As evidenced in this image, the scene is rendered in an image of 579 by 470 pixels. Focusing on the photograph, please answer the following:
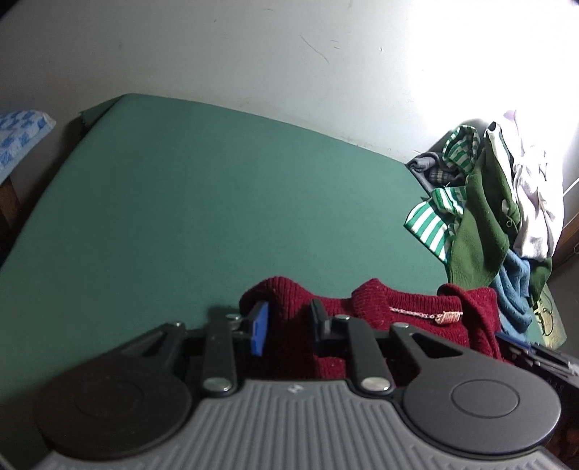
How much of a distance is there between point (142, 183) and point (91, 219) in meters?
0.063

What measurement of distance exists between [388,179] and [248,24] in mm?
324

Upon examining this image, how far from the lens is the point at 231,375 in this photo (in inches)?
2.50

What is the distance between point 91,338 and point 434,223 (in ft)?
1.449

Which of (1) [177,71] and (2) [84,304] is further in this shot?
(1) [177,71]

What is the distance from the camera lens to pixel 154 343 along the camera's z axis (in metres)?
0.079

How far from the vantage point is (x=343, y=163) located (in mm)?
393

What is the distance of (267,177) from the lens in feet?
0.980

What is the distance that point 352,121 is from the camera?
425 mm

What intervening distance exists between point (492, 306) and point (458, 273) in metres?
0.093

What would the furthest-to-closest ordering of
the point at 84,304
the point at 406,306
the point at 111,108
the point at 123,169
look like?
the point at 111,108 → the point at 123,169 → the point at 406,306 → the point at 84,304

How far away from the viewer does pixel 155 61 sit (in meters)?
0.287

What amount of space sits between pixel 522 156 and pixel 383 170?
0.925 ft

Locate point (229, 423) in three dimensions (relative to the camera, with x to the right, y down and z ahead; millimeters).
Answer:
(-15, 39, 47)

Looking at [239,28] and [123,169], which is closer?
[123,169]

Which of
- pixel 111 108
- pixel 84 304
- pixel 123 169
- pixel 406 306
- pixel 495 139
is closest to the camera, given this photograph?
pixel 84 304

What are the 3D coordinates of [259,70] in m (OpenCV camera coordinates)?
(-0.057, -0.249, 0.336)

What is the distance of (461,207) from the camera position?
385 millimetres

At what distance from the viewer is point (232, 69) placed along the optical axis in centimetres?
32.7

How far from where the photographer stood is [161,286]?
17.5 cm

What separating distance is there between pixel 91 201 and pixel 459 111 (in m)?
0.586

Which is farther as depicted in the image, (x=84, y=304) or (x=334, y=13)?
(x=334, y=13)

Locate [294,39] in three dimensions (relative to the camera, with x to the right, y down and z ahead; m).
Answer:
(-0.007, -0.283, 0.304)
